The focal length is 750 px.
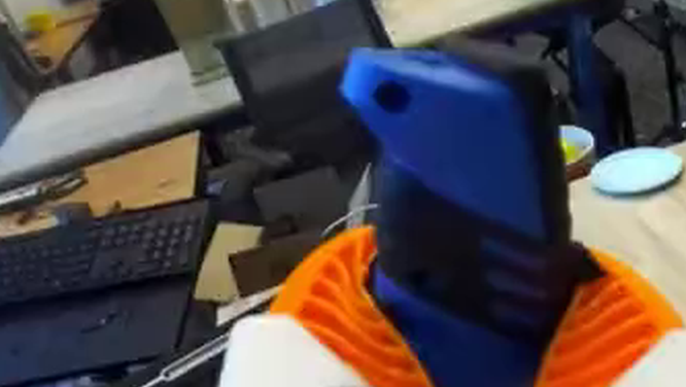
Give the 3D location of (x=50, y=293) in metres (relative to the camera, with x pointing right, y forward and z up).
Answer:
(-0.383, 1.089, -0.135)

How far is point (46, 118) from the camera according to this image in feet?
8.833

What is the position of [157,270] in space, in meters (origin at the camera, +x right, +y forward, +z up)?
(-0.241, 1.061, -0.104)

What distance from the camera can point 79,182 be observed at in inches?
76.31

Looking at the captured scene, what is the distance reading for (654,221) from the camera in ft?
2.615

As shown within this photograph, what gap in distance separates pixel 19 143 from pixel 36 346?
1591mm

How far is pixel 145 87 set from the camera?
2666 mm

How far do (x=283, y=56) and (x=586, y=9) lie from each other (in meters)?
0.872

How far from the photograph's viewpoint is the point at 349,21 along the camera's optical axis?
6.970 feet

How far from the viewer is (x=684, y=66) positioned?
10.813ft

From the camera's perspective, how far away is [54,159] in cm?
219.9

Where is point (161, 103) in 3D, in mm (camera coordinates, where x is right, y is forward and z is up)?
(-530, 2401, 268)

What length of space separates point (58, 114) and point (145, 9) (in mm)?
2358

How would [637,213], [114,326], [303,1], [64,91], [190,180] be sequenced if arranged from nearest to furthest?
[637,213]
[114,326]
[190,180]
[303,1]
[64,91]

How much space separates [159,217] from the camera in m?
1.130

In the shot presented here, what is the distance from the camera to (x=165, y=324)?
977mm

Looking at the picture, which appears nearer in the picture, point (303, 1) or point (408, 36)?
point (408, 36)

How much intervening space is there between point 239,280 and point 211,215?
0.335 ft

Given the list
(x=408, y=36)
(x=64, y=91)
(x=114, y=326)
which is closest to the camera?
(x=114, y=326)

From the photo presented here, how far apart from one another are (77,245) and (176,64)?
178.4 cm

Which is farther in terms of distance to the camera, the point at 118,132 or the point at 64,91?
the point at 64,91

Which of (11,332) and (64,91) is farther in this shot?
(64,91)

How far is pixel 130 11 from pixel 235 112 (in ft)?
9.830
